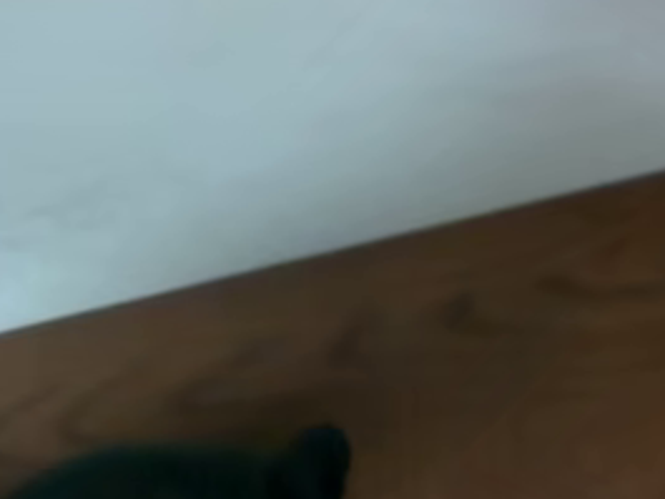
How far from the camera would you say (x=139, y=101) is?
521 millimetres

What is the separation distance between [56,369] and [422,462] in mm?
338

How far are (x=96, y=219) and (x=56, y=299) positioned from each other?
0.411 ft

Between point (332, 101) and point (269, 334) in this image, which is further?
point (269, 334)

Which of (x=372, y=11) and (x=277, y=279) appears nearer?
(x=372, y=11)

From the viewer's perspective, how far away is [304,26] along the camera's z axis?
0.486 m

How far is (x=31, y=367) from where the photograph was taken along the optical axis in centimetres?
71.2

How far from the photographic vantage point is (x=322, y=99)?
1.758 feet

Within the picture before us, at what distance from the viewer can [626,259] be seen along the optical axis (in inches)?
23.89

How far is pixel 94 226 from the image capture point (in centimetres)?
62.3

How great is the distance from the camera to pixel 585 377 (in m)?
0.568

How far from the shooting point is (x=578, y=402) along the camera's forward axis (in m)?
0.560

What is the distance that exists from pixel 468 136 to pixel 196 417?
0.298 metres

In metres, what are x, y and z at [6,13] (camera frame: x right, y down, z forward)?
(-0.186, -0.134, 0.455)

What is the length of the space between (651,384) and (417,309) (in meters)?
0.173

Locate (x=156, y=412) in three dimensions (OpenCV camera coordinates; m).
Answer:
(-0.143, 0.133, 0.651)

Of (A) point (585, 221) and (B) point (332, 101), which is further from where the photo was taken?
(A) point (585, 221)

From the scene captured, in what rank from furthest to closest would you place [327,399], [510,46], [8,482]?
1. [8,482]
2. [327,399]
3. [510,46]

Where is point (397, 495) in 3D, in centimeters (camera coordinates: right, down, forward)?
(4.4, 17.0, 56.2)

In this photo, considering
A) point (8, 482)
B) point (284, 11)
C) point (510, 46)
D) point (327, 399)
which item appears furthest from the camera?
point (8, 482)

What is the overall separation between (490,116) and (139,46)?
9.43 inches

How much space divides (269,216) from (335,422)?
16.5cm

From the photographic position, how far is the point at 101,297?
70.6cm
